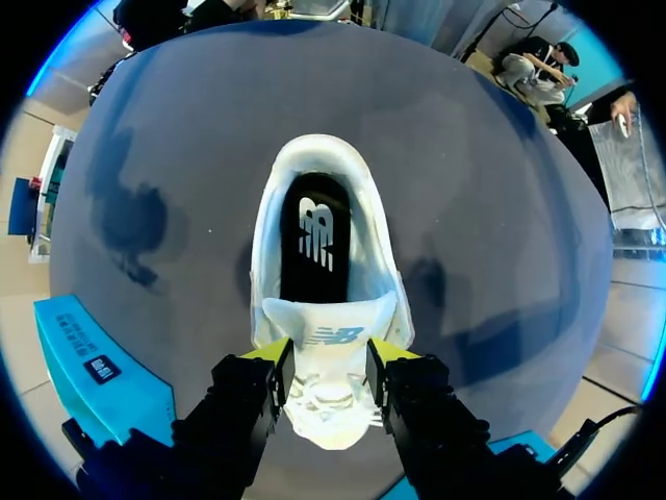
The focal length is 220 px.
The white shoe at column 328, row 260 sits 0.18 m from the camera.
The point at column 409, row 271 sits 0.22 m from the camera.
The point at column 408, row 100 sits 0.22 m from the camera.
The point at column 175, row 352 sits 0.22 m from the camera.
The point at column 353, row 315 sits 0.11 m from the camera.
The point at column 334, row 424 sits 0.15 m from the camera.
